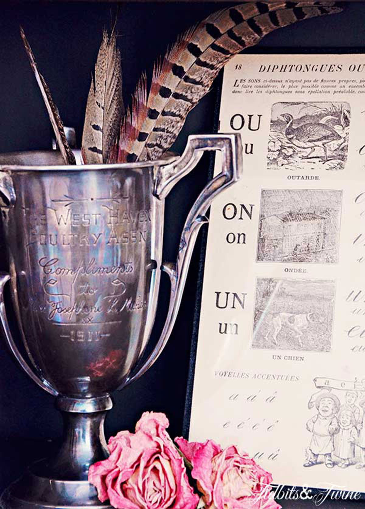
The width of the trophy stem at <79, 437> is 25 mm.
Judging true size, the larger of the trophy cup handle at <194, 217> and the trophy stem at <79, 437> is the trophy cup handle.
